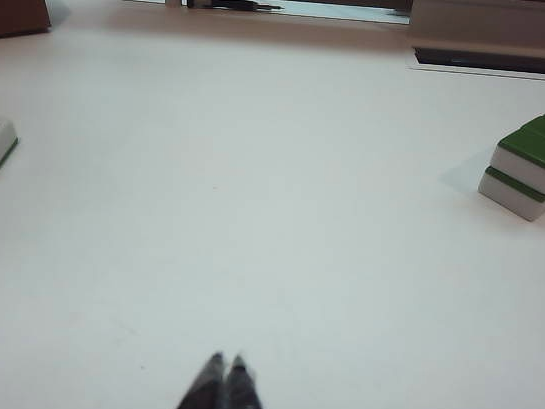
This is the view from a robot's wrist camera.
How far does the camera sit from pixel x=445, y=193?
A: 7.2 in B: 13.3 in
B: 13.3 in

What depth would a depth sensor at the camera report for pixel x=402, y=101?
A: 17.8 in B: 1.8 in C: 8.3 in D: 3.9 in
A: 17.8 in

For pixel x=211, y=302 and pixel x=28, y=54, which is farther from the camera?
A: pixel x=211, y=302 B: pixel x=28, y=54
B: pixel x=28, y=54

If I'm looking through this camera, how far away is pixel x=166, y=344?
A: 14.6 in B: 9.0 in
B: 9.0 in

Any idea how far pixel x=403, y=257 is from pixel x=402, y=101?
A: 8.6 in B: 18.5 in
A: 8.6 in

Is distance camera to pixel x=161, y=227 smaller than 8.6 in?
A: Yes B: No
B: No

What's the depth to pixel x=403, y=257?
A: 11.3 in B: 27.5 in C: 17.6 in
A: 11.3 in

